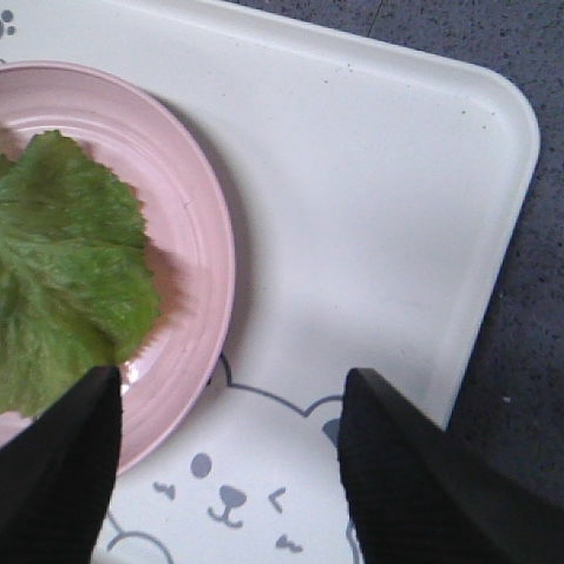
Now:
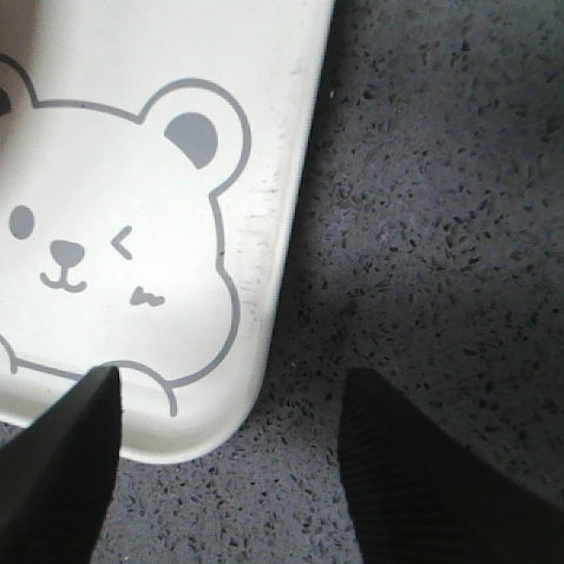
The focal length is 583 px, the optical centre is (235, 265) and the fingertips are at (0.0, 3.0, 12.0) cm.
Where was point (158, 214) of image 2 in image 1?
[308, 484]
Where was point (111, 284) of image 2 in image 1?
[263, 528]
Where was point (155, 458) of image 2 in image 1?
out of view
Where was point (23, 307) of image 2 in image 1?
[189, 530]
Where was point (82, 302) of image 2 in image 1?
[237, 536]
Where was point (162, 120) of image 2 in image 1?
[321, 419]
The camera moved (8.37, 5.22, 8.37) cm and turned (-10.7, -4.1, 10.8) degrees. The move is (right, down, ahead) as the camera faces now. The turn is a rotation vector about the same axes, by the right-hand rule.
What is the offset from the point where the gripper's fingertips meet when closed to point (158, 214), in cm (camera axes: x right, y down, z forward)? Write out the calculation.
Match in image 1: (308, 484)
Lens distortion: small
Without the rotation = (308, 484) rotated by (10.7, 4.1, -10.8) degrees = (375, 349)
Shift in x = 375 − 158 = 217 px
Pixels from centre = 375 − 235 = 140 px
Depth = (focal length × move right − pixels from centre × move ahead) / shift = (583 × 8.37 − 140 × 8.37) / 217 = (4879.71 − 1171.8) / 217 = 3707.91 / 217 = 17.1 cm
Right of the camera = (x − centre x) × depth / focal length = (158 − 235) × 17.1 / 583 = -2.3 cm
Down from the camera = (y − centre y) × depth / focal length = (214 − 265) × 17.1 / 583 = -1.5 cm
From the fingertips = (right, down, depth) − fingertips = (-2.3, -1.5, 17.1) − (0.0, 3.0, 12.0) = (-2.3, -4.5, 5.1) cm
Between the fingers? no
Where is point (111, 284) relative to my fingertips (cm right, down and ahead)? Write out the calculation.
Match in image 1: (263, 528)
Lens distortion: small
Without the rotation = (263, 528) rotated by (10.7, 4.1, -10.8) degrees = (338, 395)
Shift in x = 338 − 111 = 227 px
Pixels from centre = 338 − 235 = 103 px
Depth = (focal length × move right − pixels from centre × move ahead) / shift = (583 × 8.37 − 103 × 8.37) / 227 = (4879.71 − 862.11) / 227 = 4017.6 / 227 = 17.7 cm
Right of the camera = (x − centre x) × depth / focal length = (111 − 235) × 17.7 / 583 = -3.8 cm
Down from the camera = (y − centre y) × depth / focal length = (284 − 265) × 17.7 / 583 = 0.6 cm
From the fingertips = (right, down, depth) − fingertips = (-3.8, 0.6, 17.7) − (0.0, 3.0, 12.0) = (-3.8, -2.4, 5.7) cm
Between the fingers? no
